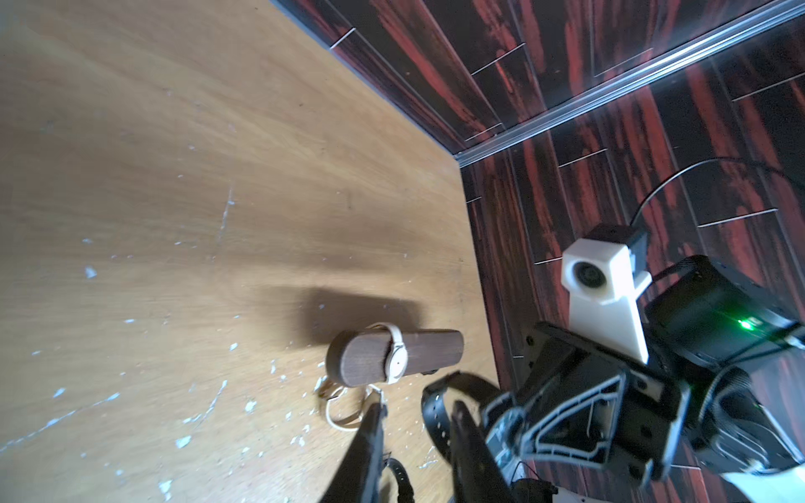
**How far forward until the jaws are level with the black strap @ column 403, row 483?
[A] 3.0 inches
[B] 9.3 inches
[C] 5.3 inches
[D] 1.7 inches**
[C]

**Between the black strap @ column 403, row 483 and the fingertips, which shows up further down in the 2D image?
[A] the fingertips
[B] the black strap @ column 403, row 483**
[B]

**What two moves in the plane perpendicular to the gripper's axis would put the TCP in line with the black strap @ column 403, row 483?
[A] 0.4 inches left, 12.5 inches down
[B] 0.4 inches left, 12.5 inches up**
[A]

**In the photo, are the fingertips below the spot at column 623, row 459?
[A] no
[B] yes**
[A]

